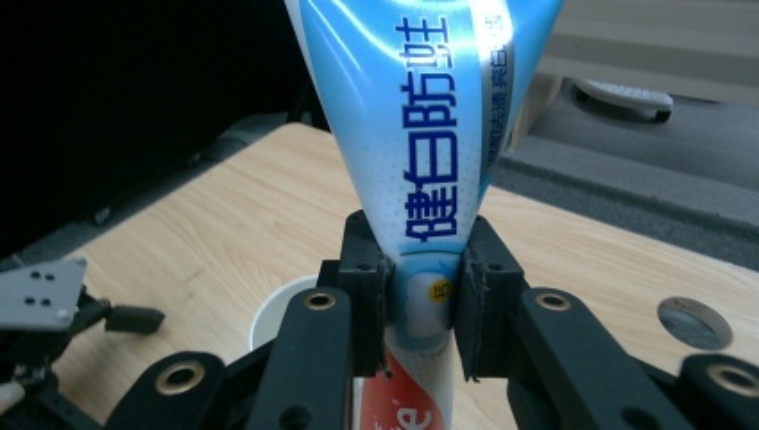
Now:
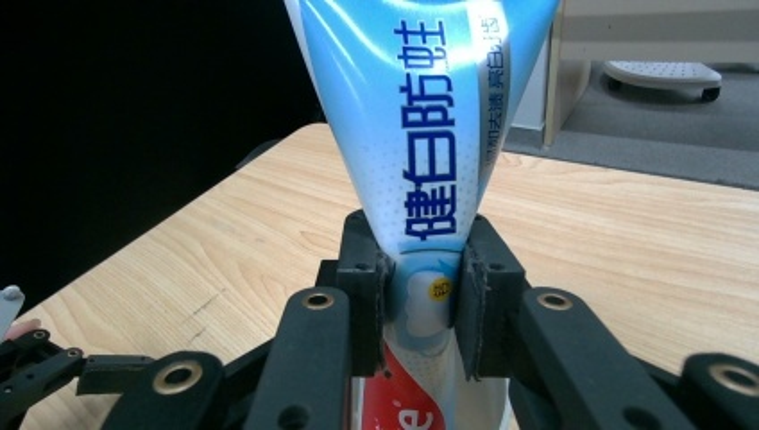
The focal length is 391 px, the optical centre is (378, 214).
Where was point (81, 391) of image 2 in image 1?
[109, 329]
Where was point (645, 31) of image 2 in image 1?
[606, 55]
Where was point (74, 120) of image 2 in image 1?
[62, 83]
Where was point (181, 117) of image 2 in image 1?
[167, 87]
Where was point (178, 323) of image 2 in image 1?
[173, 286]
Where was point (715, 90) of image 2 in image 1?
[666, 113]
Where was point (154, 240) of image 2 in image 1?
[152, 217]
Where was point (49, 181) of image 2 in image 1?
[34, 140]
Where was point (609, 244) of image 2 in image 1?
hidden
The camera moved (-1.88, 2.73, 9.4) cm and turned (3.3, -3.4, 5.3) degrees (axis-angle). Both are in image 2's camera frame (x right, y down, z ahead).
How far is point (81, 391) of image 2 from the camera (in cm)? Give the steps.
Match in image 1: (109, 329)
Lens distortion: small
Corrected for the turn = (109, 329) rotated by (-3.3, 3.4, -5.3) degrees = (149, 372)
Shift in x = 149 - 81 = 68 px
Pixels from centre = 149 - 378 = -229 px
Depth = (focal length * move right - pixels from centre * move ahead) / shift = (391 * (-1.88) - (-229) * 9.4) / 68 = (-735.08 - (-2152.6)) / 68 = 1417.52 / 68 = 20.8 cm
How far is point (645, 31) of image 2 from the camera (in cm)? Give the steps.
Match in image 1: (606, 55)
Lens distortion: small
Corrected for the turn = (606, 55) rotated by (-3.3, 3.4, -5.3) degrees = (617, 54)
Shift in x = 617 - 645 = -28 px
Pixels from centre = 617 - 378 = 239 px
Depth = (focal length * move right - pixels from centre * move ahead) / shift = (391 * (-1.88) - 239 * 9.4) / (-28) = (-735.08 - 2246.6) / (-28) = -2981.68 / (-28) = 106.5 cm
